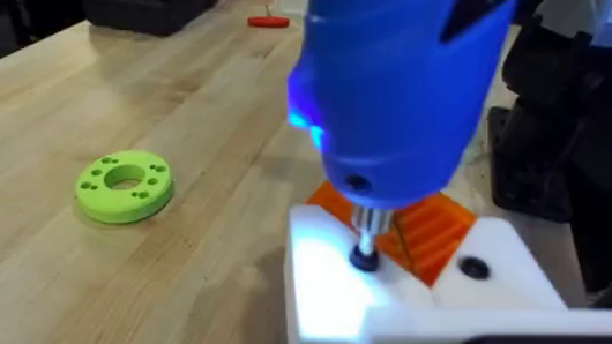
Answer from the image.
Prompt: Before the grasp: does the lime-green round disc at column 118, row 204 fit within a 40 mm grip aperture? (Y/N)
Response: N

